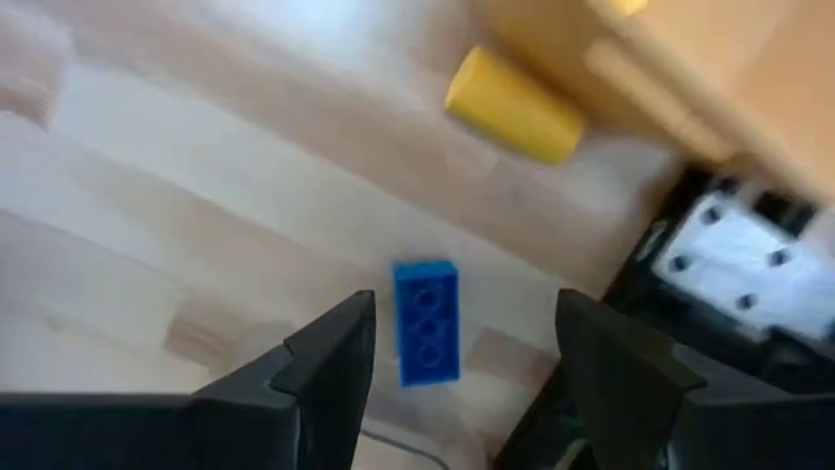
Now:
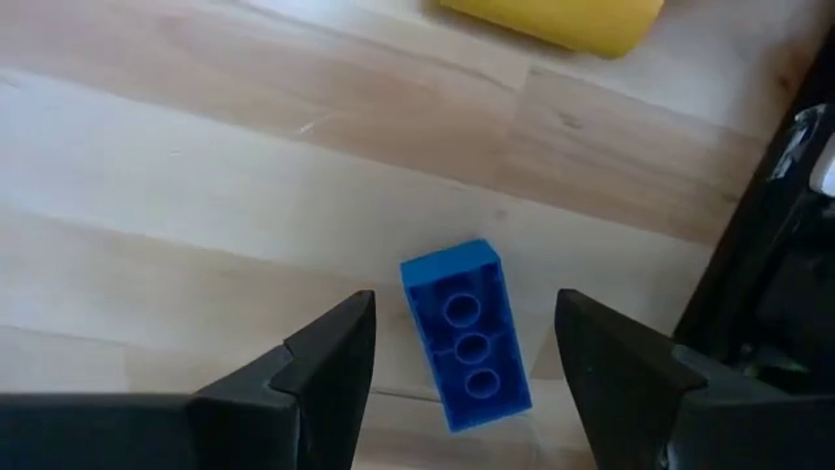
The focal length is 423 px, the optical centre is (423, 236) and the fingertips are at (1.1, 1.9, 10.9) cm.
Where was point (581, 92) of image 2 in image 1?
[526, 182]
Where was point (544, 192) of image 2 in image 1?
[493, 238]
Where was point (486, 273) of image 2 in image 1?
[447, 281]
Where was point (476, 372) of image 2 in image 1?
[427, 346]
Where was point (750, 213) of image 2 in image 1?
[623, 279]
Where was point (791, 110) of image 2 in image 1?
[653, 220]
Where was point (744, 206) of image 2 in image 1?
[620, 276]
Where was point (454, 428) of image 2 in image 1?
[404, 385]
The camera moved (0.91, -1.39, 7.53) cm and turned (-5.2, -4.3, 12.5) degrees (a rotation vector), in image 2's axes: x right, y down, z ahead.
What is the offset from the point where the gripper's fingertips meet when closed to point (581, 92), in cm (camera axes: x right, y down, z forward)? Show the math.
Same point in image 1: (526, 182)
Lens distortion: small
Corrected for the turn = (526, 182) rotated by (5.2, 4.3, -12.5) degrees = (543, 116)
Disparity in x = 543 - 581 = -38 px
Pixels from centre = 543 - 423 = 120 px
Depth = (focal length · move right - pixels from centre · move ahead) / disparity = (423 · 0.91 - 120 · 7.53) / (-38) = (384.93 - 903.6) / (-38) = -518.67 / (-38) = 13.6 cm
Right of the camera = (x - centre x) · depth / focal length = (581 - 423) · 13.6 / 423 = 5.1 cm
Down from the camera = (y - centre y) · depth / focal length = (92 - 236) · 13.6 / 423 = -4.6 cm
Offset = (right, down, depth) - fingertips = (5.1, -4.6, 13.6) - (1.1, 1.9, 10.9) = (4.0, -6.5, 2.7) cm
If I closed now, would that point be between the fingertips? no
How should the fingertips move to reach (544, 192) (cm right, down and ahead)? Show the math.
Same point in image 1: (493, 238)
Lens distortion: small
Corrected for the turn = (493, 238) rotated by (5.2, 4.3, -12.5) degrees = (521, 180)
Disparity in x = 521 - 544 = -23 px
Pixels from centre = 521 - 423 = 98 px
Depth = (focal length · move right - pixels from centre · move ahead) / disparity = (423 · 0.91 - 98 · 7.53) / (-23) = (384.93 - 737.94) / (-23) = -353.01 / (-23) = 15.3 cm
Right of the camera = (x - centre x) · depth / focal length = (544 - 423) · 15.3 / 423 = 4.4 cm
Down from the camera = (y - centre y) · depth / focal length = (192 - 236) · 15.3 / 423 = -1.6 cm
Offset = (right, down, depth) - fingertips = (4.4, -1.6, 15.3) - (1.1, 1.9, 10.9) = (3.3, -3.5, 4.4) cm
If I closed now, would that point be between the fingertips? no
